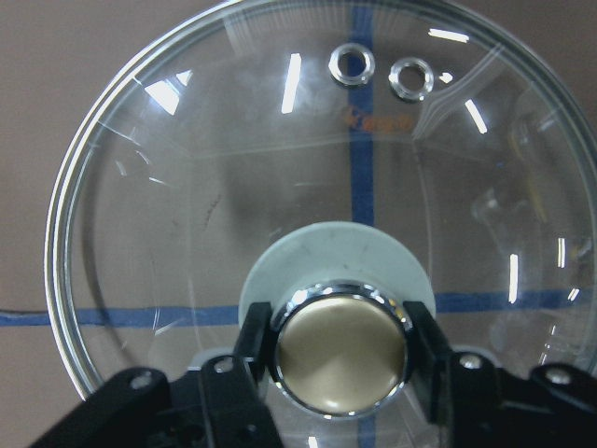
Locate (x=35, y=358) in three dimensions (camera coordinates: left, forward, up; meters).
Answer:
(0.139, 0.224, -0.070)

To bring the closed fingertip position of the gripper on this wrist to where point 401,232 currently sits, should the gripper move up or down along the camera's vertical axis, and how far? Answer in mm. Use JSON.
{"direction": "up", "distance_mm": 34}

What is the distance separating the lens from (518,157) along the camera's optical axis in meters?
0.19

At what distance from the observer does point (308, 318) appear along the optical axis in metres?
0.13

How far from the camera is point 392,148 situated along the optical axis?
19.6cm

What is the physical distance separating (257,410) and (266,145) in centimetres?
13.0

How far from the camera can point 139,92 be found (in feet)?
0.61

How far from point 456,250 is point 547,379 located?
0.357 ft

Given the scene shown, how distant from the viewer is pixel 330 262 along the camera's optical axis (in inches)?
5.79

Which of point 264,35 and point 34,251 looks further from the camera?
point 34,251

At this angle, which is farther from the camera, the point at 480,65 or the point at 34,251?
the point at 34,251

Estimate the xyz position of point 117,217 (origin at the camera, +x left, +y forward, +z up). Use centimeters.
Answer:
(8.7, 20.0, 0.2)

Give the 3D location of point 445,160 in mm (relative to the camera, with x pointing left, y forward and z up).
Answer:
(-62, 195, 28)

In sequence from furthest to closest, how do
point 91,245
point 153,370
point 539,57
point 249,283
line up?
point 91,245 → point 539,57 → point 249,283 → point 153,370

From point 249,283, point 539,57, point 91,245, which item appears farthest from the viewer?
point 91,245

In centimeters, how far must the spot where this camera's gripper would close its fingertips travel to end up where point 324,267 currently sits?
2.7

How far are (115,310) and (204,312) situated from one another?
0.142 feet

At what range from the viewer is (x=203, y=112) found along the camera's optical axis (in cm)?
18.9

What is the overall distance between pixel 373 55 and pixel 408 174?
5.4 cm

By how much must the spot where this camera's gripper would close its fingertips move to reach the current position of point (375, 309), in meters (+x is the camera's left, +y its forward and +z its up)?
(-0.009, -0.033, 0.014)

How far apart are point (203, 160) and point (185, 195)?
19 mm

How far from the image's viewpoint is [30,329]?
22.0cm

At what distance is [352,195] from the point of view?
20.2 centimetres

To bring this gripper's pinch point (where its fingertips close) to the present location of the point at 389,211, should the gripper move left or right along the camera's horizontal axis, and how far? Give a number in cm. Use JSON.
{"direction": "right", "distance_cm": 2.7}

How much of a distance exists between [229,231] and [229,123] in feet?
0.16

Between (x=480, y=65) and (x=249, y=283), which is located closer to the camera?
(x=249, y=283)

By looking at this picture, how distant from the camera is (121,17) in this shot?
186 mm
